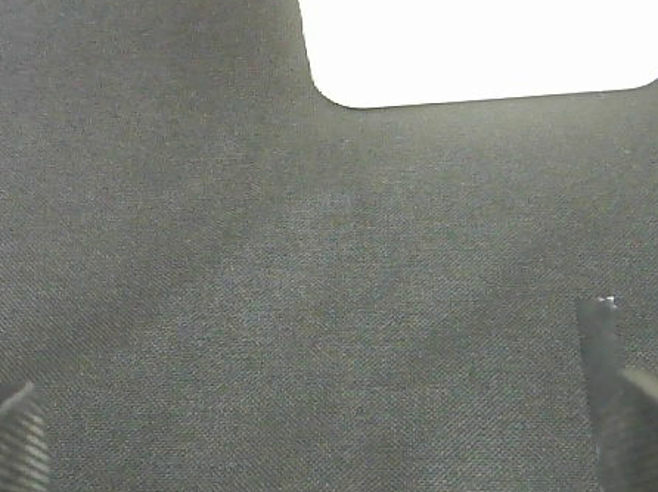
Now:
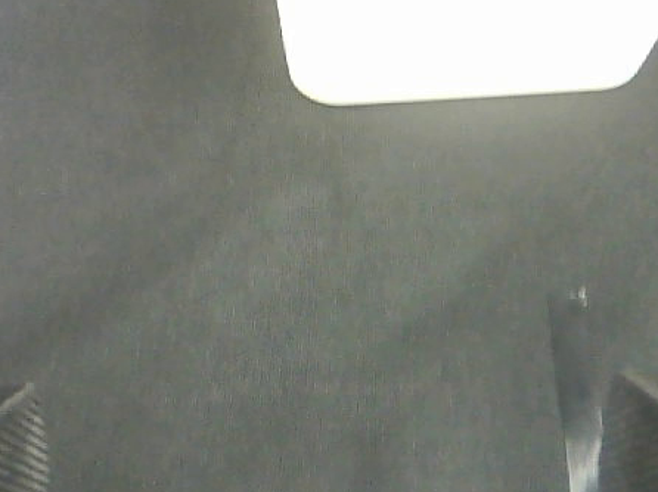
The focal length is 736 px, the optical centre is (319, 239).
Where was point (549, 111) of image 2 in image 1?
[575, 112]
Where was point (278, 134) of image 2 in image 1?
[301, 140]
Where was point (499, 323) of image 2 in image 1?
[526, 328]
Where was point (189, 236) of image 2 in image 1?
[214, 243]
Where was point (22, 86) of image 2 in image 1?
[49, 95]
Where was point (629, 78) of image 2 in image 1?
[655, 78]
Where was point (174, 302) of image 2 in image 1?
[200, 309]
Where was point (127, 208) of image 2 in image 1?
[153, 215]
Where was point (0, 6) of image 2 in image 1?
[27, 16]
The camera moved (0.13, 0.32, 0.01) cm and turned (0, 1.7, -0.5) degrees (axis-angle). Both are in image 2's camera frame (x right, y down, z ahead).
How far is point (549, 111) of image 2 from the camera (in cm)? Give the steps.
Same point in image 1: (575, 112)
Lens distortion: small
Without the rotation = (575, 112) rotated by (0, -1.7, 0.5) degrees = (552, 115)
Disparity in y = 115 − 111 = 4 px, too small to triangulate
Depth by eye ≈ 45.4 cm
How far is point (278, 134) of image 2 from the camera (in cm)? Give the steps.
Same point in image 1: (301, 140)
Lens distortion: small
Without the rotation = (301, 140) rotated by (0, -1.7, 0.5) degrees = (280, 140)
Disparity in y = 140 − 134 = 6 px, too small to triangulate
Depth by eye ≈ 44.4 cm
